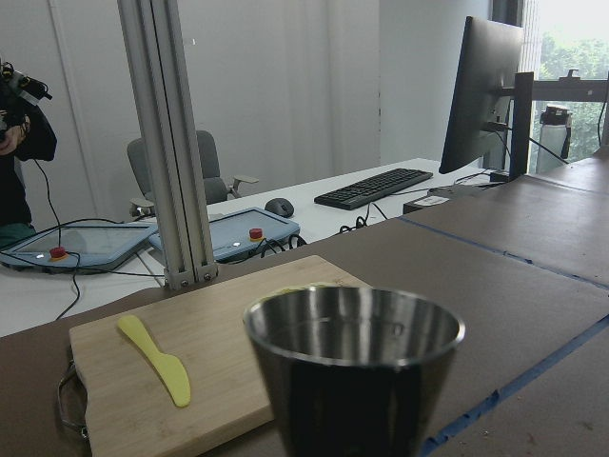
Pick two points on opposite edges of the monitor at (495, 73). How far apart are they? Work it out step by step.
Actual span ≈ 31.0 cm
Edges: (481, 156), (504, 24)
Span in pixels = √((504 − 481)² + (156 − 24)²) = 134 px
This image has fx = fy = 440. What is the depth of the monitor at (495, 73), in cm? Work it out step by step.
Depth = focal length × actual span / span in pixels = 440 × 31.0 / 134 = 101.8 cm
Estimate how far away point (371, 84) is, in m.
2.36
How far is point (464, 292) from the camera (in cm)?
55.0
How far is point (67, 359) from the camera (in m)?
0.47
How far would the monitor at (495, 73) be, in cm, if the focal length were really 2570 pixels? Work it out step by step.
Depth = focal length × actual span / span in pixels = 2570 × 31.0 / 134 = 594.6 cm
